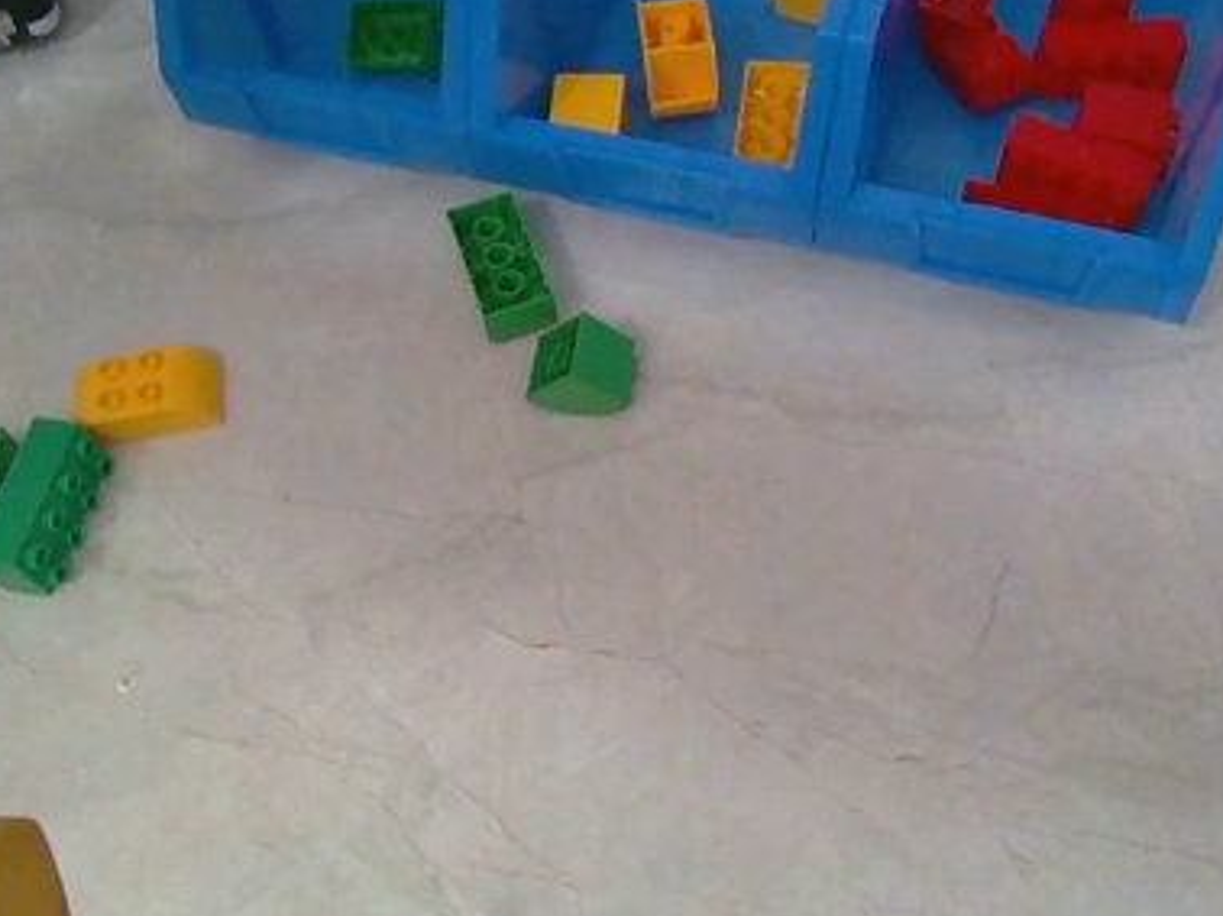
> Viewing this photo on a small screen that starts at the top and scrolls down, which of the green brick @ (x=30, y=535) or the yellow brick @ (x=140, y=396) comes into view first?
The yellow brick.
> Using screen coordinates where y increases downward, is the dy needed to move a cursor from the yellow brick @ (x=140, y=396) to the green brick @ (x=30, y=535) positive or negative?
Positive.
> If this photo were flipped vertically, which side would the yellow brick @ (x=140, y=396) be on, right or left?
Left.
